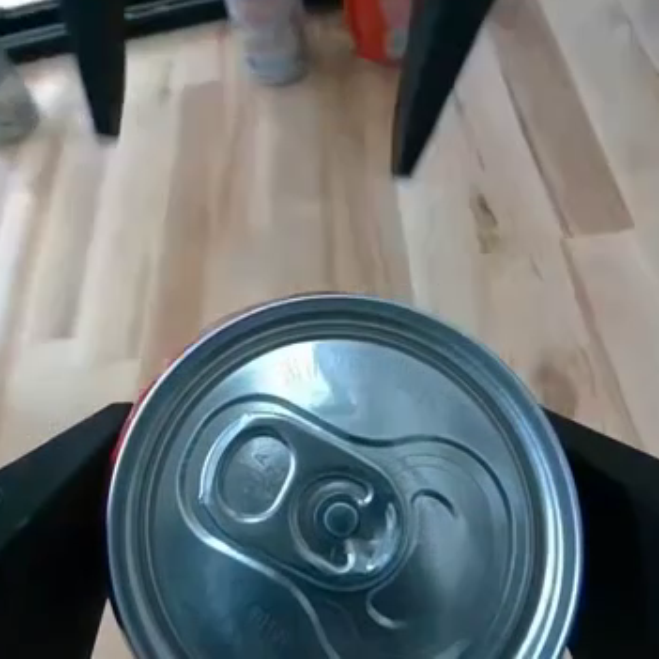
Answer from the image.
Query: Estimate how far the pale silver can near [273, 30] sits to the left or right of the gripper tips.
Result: 0.4 centimeters to the left
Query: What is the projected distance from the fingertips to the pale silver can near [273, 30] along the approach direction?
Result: about 40.8 centimeters
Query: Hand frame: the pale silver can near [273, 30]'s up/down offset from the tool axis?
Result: 10.9 centimeters up
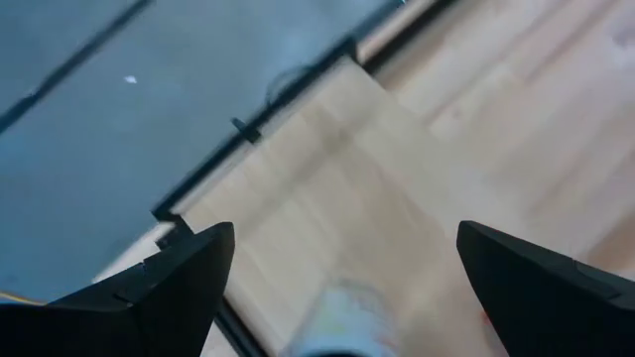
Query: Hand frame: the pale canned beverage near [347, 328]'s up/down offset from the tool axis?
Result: 3.3 centimeters down
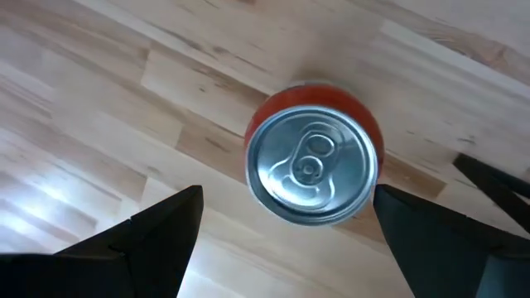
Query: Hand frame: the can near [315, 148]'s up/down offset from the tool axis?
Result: 1.8 centimeters up
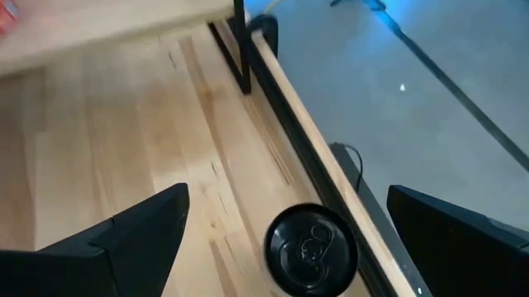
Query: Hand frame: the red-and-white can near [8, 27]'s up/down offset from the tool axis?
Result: 7.4 centimeters up
